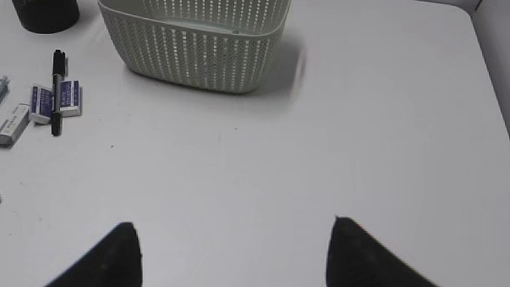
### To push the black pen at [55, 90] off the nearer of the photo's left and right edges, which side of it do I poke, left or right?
Right.

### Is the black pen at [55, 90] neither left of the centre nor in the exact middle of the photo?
No.

